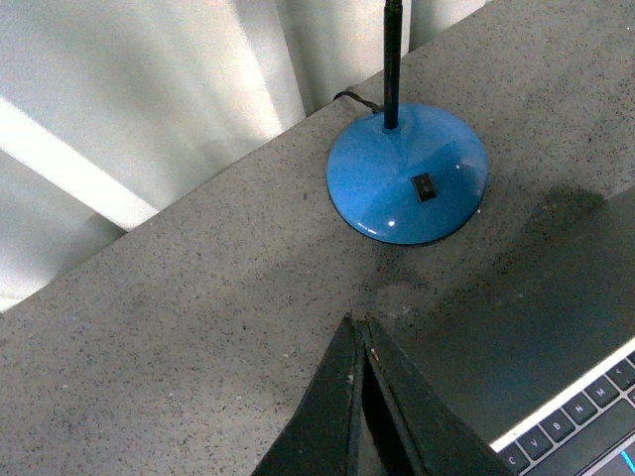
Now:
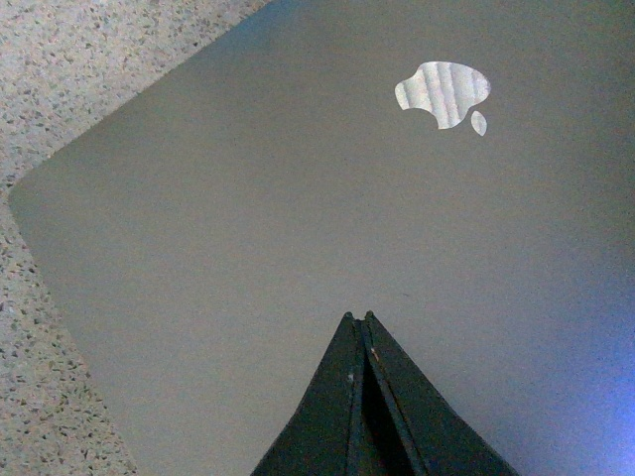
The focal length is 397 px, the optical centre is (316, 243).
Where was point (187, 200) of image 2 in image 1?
hidden
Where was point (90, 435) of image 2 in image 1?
out of view
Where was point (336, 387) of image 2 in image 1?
on the gripper
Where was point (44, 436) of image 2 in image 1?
out of view
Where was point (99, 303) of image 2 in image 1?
out of view
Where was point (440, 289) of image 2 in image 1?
out of view
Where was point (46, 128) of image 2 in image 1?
hidden
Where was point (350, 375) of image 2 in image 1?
on the gripper
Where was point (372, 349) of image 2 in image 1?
on the gripper
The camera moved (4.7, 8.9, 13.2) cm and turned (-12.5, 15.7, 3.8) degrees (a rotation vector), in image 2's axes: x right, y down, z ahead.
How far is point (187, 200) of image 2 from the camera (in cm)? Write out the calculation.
In image 1: hidden, so can't triangulate
Estimated depth ~ 16.9 cm
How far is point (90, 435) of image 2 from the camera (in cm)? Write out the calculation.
In image 1: out of view, so can't triangulate
Estimated depth ~ 15.5 cm
